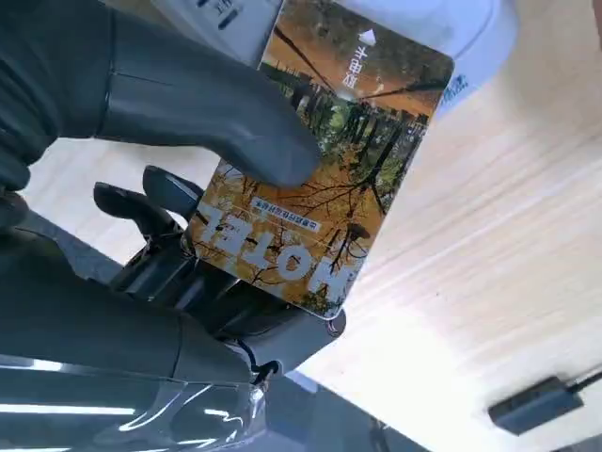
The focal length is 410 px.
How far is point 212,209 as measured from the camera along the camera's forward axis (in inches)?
5.07

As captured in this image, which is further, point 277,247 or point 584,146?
point 584,146

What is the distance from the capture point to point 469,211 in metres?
0.24

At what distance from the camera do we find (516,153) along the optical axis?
0.21 metres

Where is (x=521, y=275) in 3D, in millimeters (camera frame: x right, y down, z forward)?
(155, 35, 282)

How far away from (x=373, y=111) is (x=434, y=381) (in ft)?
0.99

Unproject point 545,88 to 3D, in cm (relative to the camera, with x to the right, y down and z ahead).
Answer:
(11.8, -6.6, 19.4)

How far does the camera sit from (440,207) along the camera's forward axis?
233 millimetres

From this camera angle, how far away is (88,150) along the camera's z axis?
187mm

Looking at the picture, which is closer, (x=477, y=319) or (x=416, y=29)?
(x=416, y=29)

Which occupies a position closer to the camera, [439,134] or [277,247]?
[277,247]

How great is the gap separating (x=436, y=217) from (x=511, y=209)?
0.05 m

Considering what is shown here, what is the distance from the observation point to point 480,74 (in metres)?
0.15

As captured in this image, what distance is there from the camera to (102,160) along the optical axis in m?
0.19

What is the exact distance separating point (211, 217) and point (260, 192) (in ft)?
0.06

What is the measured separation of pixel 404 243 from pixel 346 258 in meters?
0.13

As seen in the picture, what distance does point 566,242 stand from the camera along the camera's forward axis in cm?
26.7

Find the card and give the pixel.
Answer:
[324,169]
